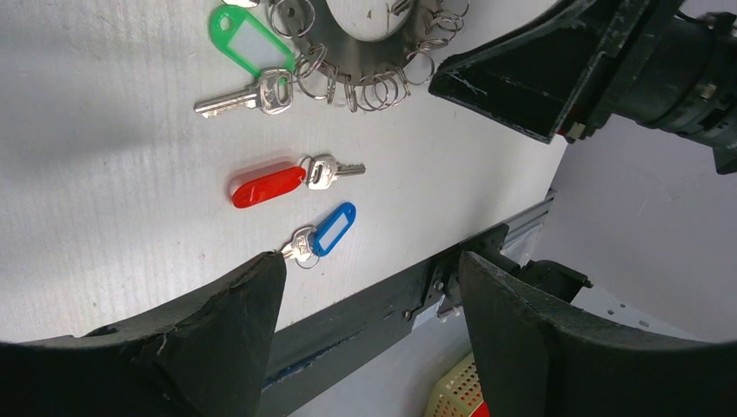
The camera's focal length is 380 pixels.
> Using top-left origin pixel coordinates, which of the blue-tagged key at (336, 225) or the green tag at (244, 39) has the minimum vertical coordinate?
the green tag
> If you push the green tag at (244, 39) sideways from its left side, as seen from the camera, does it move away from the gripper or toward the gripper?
toward the gripper
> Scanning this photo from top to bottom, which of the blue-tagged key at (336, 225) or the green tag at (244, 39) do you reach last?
the blue-tagged key
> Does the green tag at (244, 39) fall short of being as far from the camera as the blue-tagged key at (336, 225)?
yes
